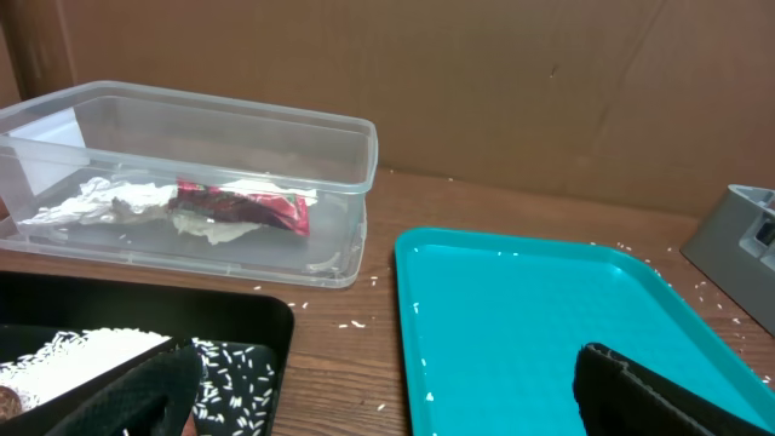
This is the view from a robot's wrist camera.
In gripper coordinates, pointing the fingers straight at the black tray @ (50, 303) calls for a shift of 23.2 cm left and 9.7 cm down.
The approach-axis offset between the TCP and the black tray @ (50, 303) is 14.3 cm.
